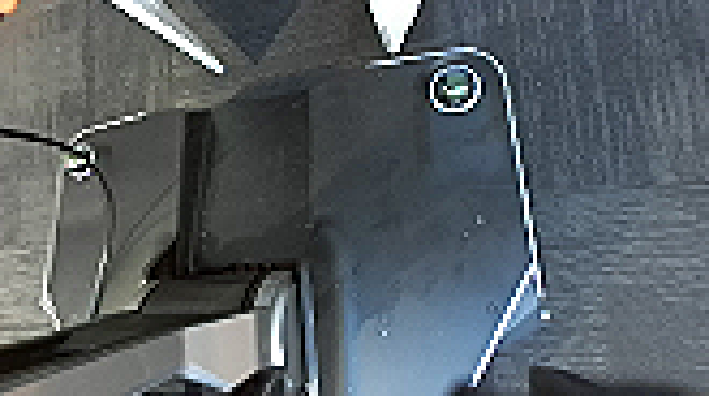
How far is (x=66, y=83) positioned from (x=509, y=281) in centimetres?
110.3

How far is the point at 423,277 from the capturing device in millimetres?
395

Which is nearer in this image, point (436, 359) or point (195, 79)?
point (436, 359)

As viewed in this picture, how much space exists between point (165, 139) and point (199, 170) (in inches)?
2.53

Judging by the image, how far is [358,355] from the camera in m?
0.396

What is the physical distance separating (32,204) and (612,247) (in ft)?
4.139

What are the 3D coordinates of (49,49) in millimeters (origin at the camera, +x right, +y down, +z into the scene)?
(-791, -385, 952)

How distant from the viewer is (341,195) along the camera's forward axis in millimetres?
439

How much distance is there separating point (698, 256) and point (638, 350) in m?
0.170

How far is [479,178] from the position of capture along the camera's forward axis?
0.400 meters

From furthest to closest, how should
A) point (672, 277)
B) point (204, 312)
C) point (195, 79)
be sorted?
1. point (195, 79)
2. point (672, 277)
3. point (204, 312)

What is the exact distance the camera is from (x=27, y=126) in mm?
963

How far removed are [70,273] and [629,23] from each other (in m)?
0.953

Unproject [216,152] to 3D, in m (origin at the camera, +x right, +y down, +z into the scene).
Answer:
(-0.203, -0.066, 0.549)

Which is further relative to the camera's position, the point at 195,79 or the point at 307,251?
the point at 195,79

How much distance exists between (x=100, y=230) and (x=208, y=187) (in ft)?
0.550

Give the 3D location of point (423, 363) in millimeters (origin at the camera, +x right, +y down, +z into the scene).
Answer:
(70, 168, 379)

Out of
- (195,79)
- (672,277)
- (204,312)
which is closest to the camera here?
(204,312)

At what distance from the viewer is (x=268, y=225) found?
0.487 meters

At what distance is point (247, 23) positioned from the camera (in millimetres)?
815

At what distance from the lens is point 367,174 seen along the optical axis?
436mm

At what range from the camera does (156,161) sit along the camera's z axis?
52.7 centimetres

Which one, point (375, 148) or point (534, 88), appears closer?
point (375, 148)
